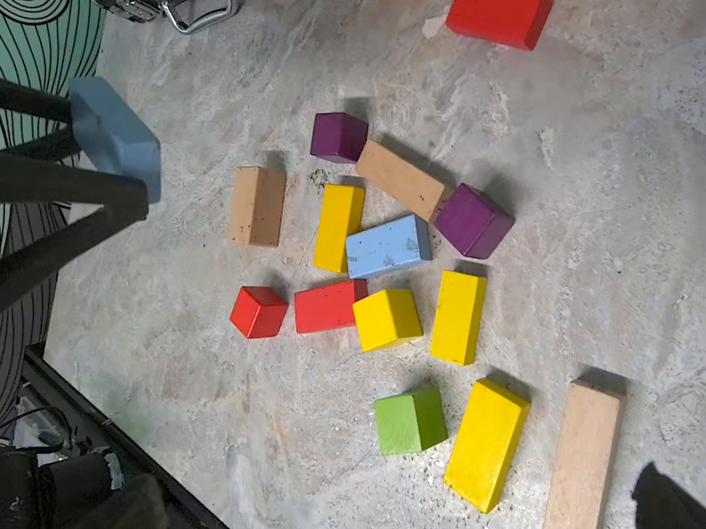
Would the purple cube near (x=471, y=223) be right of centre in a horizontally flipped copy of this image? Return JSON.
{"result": "no"}
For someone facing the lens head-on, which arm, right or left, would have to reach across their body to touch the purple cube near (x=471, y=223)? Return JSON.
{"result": "right"}
